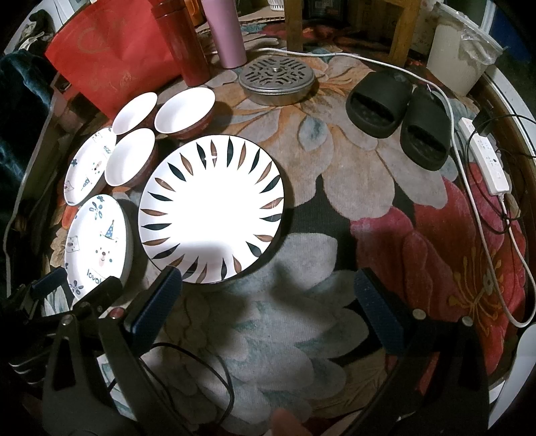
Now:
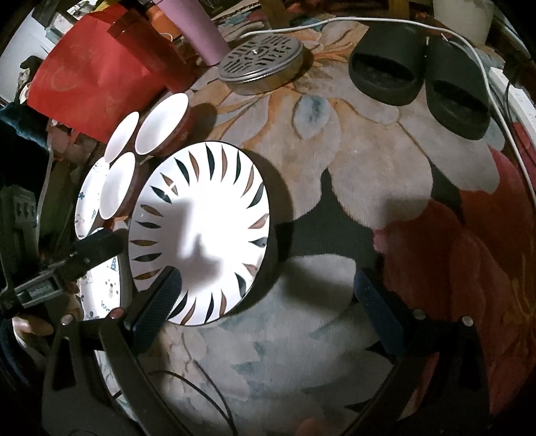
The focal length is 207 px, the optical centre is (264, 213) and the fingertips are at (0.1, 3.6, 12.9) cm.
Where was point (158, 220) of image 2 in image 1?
[171, 194]
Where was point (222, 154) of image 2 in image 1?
[243, 148]
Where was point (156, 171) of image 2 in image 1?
[177, 151]
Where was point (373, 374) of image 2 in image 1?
[352, 331]
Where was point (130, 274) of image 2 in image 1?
[136, 239]
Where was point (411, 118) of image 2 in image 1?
[385, 149]
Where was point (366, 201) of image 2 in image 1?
[347, 201]
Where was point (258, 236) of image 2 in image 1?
[268, 214]
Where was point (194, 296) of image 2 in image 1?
[204, 262]
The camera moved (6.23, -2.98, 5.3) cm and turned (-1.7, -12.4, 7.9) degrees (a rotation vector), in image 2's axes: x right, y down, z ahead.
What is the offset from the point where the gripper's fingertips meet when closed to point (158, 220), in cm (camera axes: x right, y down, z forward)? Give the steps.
Match in image 1: (171, 194)
Lens distortion: small
With the camera's turn undone = (171, 194) rotated by (1.7, 12.4, -7.9) degrees = (219, 198)
Shift in x = 219 - 158 = 61 px
Pixels from centre = 219 - 264 = -45 px
Depth = (focal length × move right - pixels from centre × move ahead) / shift = (207 × 6.23 - (-45) × 5.3) / 61 = (1289.61 - (-238.5)) / 61 = 1528.11 / 61 = 25.1 cm
Right of the camera ≈ -14.2 cm
Down from the camera ≈ 0.8 cm
Offset = (right, down, depth) - fingertips = (-14.2, 0.8, 25.1) - (0.1, 3.6, 12.9) = (-14.3, -2.8, 12.2) cm
Between the fingers? no
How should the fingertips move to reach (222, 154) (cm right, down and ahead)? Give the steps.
Match in image 1: (243, 148)
Lens distortion: small
With the camera's turn undone = (243, 148) rotated by (1.7, 12.4, -7.9) degrees = (279, 142)
Shift in x = 279 - 222 = 57 px
Pixels from centre = 279 - 264 = 15 px
Depth = (focal length × move right - pixels from centre × move ahead) / shift = (207 × 6.23 - 15 × 5.3) / 57 = (1289.61 - 79.5) / 57 = 1210.11 / 57 = 21.2 cm
Right of the camera ≈ -4.5 cm
Down from the camera ≈ -6.4 cm
Offset = (right, down, depth) - fingertips = (-4.5, -6.4, 21.2) - (0.1, 3.6, 12.9) = (-4.6, -10.0, 8.3) cm
Between the fingers? no
